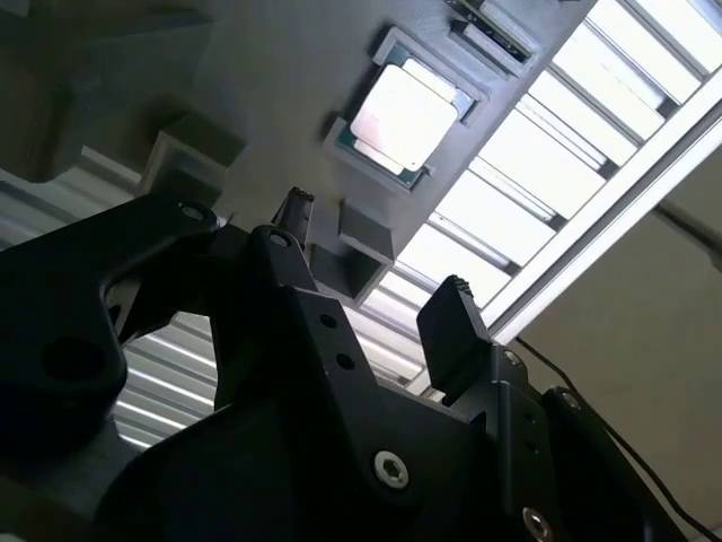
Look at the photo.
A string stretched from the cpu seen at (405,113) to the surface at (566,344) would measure 137 cm.
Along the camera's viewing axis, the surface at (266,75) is 22 cm out.
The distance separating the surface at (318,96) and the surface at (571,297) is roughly 126 cm.
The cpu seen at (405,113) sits 21 cm from the camera.
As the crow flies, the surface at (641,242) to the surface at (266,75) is 127 cm.
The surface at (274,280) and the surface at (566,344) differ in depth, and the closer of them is the surface at (274,280).
